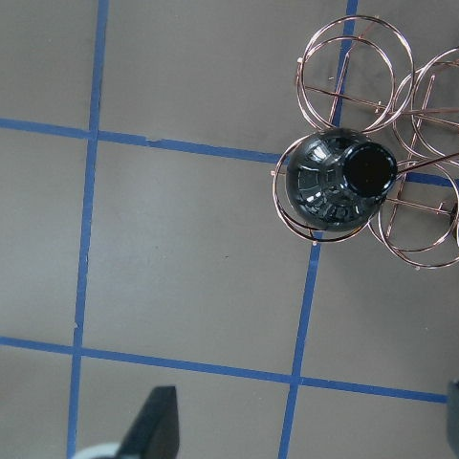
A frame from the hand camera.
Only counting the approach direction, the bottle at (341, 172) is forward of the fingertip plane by 53mm.
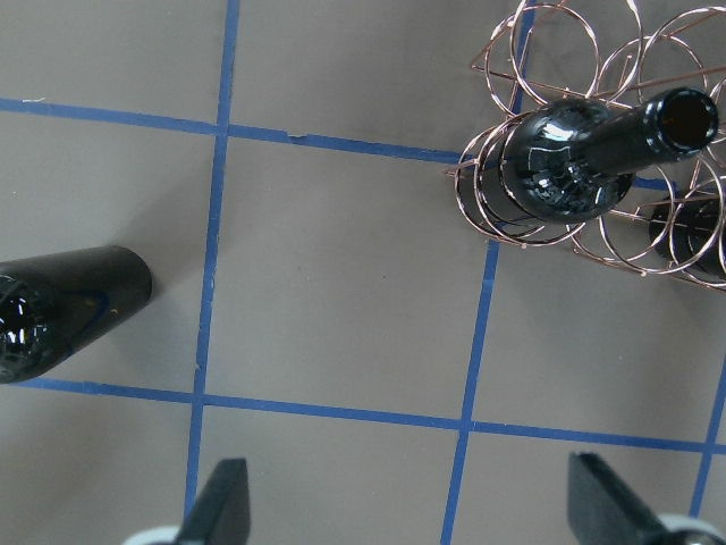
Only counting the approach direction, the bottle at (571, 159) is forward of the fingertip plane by 119mm.
